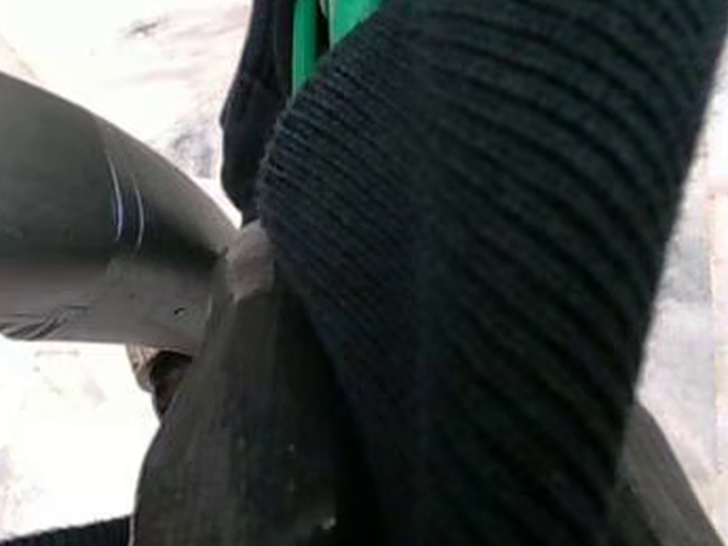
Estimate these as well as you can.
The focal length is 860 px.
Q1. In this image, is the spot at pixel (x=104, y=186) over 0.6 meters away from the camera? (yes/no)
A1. no

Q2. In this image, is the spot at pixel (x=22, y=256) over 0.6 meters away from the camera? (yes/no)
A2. no

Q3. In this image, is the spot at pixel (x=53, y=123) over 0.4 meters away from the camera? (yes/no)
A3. no

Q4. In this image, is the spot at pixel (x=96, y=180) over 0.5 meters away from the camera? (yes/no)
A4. no

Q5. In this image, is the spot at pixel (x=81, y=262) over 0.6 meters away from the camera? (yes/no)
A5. no

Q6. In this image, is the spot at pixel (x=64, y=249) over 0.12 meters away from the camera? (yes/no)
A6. yes

